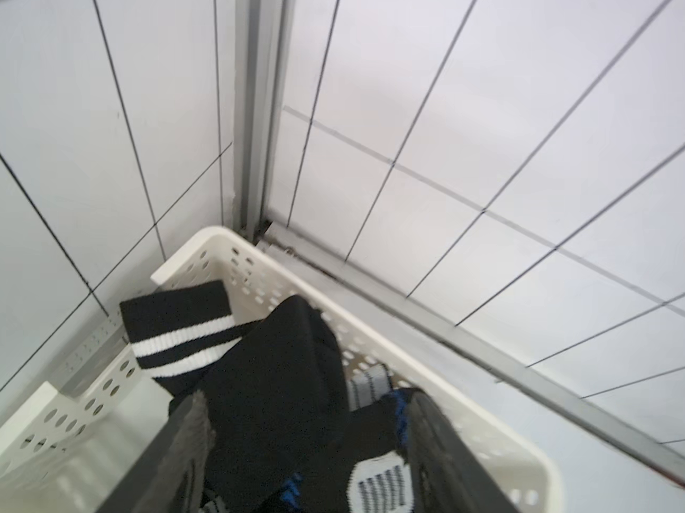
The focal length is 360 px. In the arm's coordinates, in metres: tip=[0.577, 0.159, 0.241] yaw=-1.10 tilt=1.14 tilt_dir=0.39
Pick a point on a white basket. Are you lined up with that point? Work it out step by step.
White basket: at (42, 475)
Spot straight below the gripper: (250, 462)
Offset right in the image ≈ -0.128 m
Offset up in the image ≈ -0.004 m
Image right, in the arm's axes = (cos(yaw), sin(yaw)) = (cos(-1.10), sin(-1.10)) = (0.454, -0.891)
Image up, in the arm's axes = (-sin(yaw), cos(yaw)) = (0.891, 0.454)
Move = offset right * image right + offset up * image up = -0.128 * (0.454, -0.891) + (-0.004) * (0.891, 0.454) = (-0.062, 0.112) m
New position = tip + move = (0.577, 0.159) + (-0.062, 0.112) = (0.515, 0.271) m
Distance to move = sqrt((-0.062)^2 + 0.112^2) = 0.128 m
Lined up (within 0.02 m)? 0.128 >= 0.02, so no
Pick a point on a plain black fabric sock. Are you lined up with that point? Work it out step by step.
Plain black fabric sock: at (274, 389)
Spot straight below the gripper: (250, 462)
Offset right in the image ≈ 0.012 m
Offset up in the image ≈ 0.034 m
Image right, in the arm's axes = (cos(yaw), sin(yaw)) = (cos(-1.10), sin(-1.10)) = (0.454, -0.891)
Image up, in the arm's axes = (-sin(yaw), cos(yaw)) = (0.891, 0.454)
Move = offset right * image right + offset up * image up = 0.012 * (0.454, -0.891) + 0.034 * (0.891, 0.454) = (0.036, 0.005) m
New position = tip + move = (0.577, 0.159) + (0.036, 0.005) = (0.613, 0.164) m
Distance to move = sqrt(0.036^2 + 0.005^2) = 0.036 m
Lined up (within 0.02 m)? 0.036 >= 0.02, so no
